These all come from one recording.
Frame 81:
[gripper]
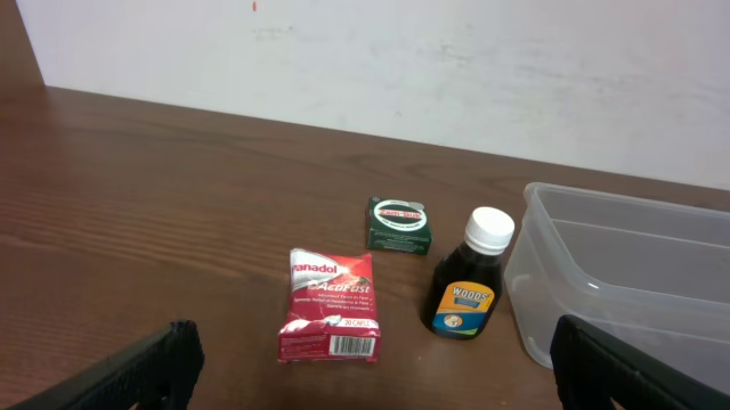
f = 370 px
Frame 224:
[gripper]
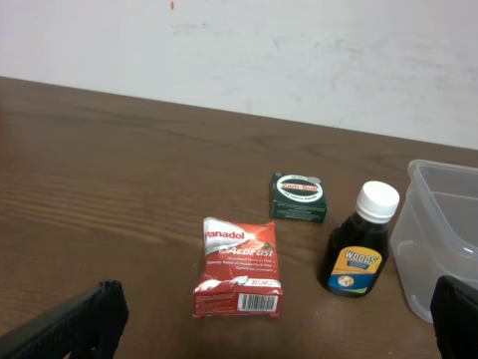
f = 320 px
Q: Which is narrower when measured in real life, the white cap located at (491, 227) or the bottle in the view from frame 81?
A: white cap
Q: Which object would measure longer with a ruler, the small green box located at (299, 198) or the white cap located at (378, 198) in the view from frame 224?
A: small green box
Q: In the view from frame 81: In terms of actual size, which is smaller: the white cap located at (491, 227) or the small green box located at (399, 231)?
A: white cap
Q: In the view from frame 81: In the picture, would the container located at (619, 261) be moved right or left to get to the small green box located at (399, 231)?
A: left
